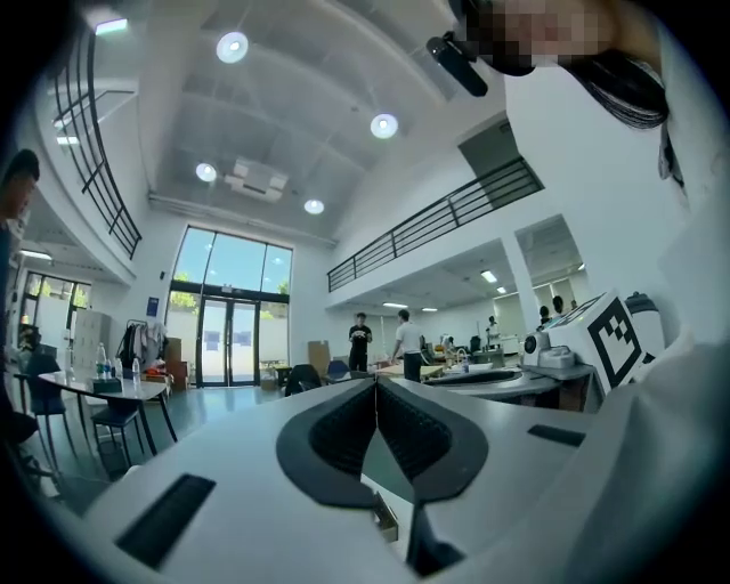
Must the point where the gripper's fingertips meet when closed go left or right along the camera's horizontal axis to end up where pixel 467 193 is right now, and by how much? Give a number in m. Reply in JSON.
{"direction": "right", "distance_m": 1.994}

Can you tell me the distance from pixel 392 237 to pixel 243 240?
15.129 ft

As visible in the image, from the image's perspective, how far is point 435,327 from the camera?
7328 mm

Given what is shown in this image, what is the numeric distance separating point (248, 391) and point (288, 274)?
368.0cm

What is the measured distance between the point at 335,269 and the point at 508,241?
191.40 inches

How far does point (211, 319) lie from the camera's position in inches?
144.16

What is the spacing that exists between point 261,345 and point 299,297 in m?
1.843

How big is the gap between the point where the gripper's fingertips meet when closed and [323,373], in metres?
5.475

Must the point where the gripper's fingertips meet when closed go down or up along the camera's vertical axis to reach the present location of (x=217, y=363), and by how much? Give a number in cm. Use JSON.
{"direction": "down", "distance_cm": 182.5}

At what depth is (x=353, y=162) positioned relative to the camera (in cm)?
447.5

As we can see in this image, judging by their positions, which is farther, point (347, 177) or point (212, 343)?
point (347, 177)

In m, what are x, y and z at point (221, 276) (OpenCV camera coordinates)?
(-4.222, -0.448, 4.024)

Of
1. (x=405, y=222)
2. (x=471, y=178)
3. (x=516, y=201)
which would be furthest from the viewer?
(x=405, y=222)

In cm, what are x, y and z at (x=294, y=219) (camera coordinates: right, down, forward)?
(-259.0, -250.8, 541.0)

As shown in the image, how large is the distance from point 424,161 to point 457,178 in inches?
47.27

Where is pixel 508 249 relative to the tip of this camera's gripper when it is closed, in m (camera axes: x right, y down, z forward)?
(2.114, -0.718, 2.097)

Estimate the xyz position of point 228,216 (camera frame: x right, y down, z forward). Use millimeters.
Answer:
(-4227, -2282, 4065)

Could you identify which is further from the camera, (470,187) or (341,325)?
(341,325)

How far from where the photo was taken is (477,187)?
286.8cm

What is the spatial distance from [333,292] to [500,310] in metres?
6.672

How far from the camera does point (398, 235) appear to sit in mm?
4043

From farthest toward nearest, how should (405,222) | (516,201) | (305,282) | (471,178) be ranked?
(305,282) → (405,222) → (471,178) → (516,201)

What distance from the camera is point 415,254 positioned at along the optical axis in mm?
3579

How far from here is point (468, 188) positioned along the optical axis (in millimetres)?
2996

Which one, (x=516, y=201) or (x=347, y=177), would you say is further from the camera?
(x=347, y=177)

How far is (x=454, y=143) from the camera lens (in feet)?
10.530

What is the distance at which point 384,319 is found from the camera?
23.252 ft
